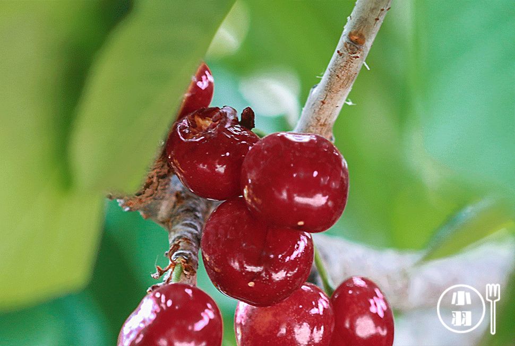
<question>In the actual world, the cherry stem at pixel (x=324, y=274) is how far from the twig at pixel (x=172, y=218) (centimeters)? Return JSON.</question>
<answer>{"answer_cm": 3.9}</answer>
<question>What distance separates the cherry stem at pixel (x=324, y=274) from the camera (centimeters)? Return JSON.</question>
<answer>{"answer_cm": 17.3}</answer>
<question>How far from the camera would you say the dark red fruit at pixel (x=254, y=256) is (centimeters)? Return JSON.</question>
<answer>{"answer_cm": 14.3}</answer>
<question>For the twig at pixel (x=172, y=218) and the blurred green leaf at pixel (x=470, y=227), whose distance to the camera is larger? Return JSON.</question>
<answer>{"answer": "blurred green leaf"}</answer>
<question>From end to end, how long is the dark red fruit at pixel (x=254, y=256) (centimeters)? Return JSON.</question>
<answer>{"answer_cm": 2.2}</answer>
